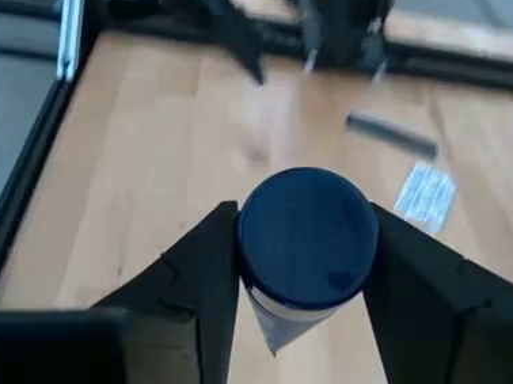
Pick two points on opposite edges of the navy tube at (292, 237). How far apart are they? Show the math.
Real size ≈ 2.8 cm
Endpoints: (257, 187), (340, 306)
Size in the image = sqrt((340 - 257)^2 + (306 - 187)^2) = 145 px
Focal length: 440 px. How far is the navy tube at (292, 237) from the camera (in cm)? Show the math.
Distance = focal length * real size / size in the image = 440 * 2.8 / 145 = 8.5 cm
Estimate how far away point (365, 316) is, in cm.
40.8
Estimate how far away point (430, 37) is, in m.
0.757
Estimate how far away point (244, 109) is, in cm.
56.3
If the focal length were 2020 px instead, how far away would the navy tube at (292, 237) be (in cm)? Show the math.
Distance = focal length * real size / size in the image = 2020 * 2.8 / 145 = 39.0 cm
